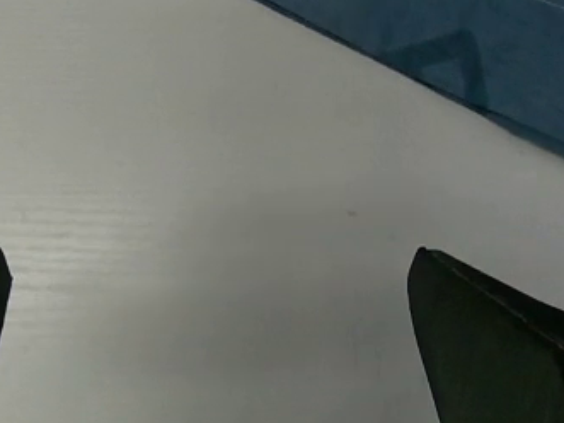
What's the camera's distance to pixel (0, 101) in m? Tell me briefly. -> Roughly 0.266 m from the viewpoint.
Looking at this photo, what's the depth of pixel (147, 38) in m? Tell me briefly. -> 0.277 m.
At what distance from the camera does pixel (249, 413) appear in m? Answer in a sentence. -> It's about 0.268 m away.
Straight-line distance, pixel (452, 144) to pixel (138, 145) in m? Tell me briefly. -> approx 0.133 m
what is distance of pixel (138, 145) to the camera
Use m. Tell me briefly. -> About 0.270 m.
How far is it from pixel (494, 273) over to pixel (147, 38) in m? Answer in a sentence. -> My estimate is 0.176 m.
